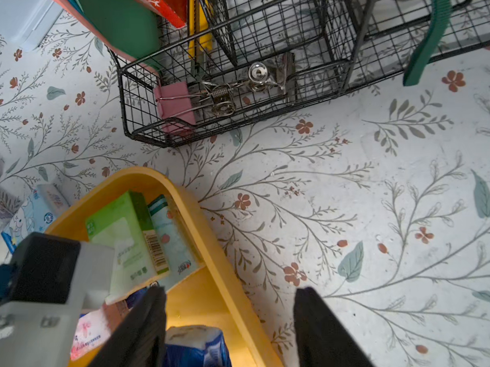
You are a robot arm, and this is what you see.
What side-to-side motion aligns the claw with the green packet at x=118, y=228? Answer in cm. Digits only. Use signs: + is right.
-10.1
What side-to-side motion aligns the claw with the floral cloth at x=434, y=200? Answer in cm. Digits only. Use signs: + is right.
16.9
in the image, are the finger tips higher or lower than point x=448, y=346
higher
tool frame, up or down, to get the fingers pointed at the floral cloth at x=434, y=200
down
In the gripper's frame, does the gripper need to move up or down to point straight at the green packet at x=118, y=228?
down
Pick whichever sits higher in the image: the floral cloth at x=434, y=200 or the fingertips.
the floral cloth at x=434, y=200
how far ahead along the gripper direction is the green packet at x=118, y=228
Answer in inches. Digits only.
4.6
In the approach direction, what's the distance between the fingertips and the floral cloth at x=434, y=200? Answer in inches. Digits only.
4.8
